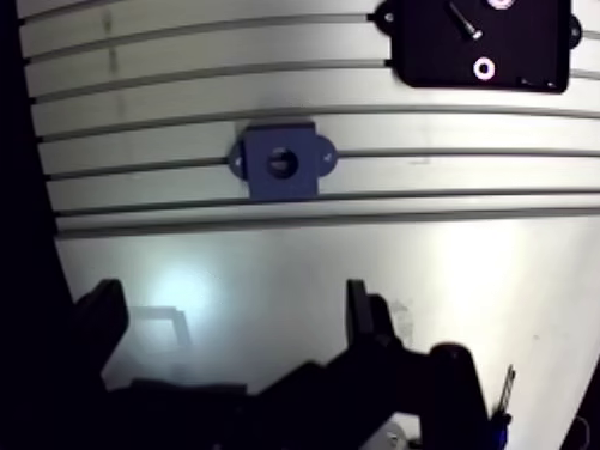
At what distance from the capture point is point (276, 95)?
1.565 feet

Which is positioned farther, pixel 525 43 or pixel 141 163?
pixel 141 163

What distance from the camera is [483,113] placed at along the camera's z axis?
479 millimetres

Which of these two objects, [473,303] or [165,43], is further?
[473,303]

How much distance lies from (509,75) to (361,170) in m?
0.203

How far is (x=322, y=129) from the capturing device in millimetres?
492

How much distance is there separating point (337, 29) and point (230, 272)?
12.07 inches

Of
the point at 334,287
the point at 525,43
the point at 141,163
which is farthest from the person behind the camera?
the point at 334,287

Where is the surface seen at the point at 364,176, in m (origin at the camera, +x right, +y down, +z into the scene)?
(0.073, -0.055, 0.513)

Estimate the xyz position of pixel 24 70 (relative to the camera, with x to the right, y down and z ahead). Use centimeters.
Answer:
(-33.5, -18.9, 46.1)

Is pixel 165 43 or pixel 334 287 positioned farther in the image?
pixel 334 287

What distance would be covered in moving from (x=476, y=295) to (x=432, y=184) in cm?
16.3

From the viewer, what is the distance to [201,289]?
0.561m

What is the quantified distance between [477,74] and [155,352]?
545 millimetres

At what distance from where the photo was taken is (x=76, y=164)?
0.510 metres

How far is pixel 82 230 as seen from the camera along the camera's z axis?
21.50 inches

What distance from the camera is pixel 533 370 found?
616 mm

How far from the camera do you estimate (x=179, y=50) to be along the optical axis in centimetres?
45.7

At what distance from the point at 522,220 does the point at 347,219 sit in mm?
218

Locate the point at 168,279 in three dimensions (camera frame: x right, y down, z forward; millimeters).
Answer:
(-165, 68, 557)

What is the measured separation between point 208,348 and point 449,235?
348 mm

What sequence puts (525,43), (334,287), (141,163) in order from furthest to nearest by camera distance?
(334,287) → (141,163) → (525,43)

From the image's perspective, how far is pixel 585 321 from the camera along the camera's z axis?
0.579 metres
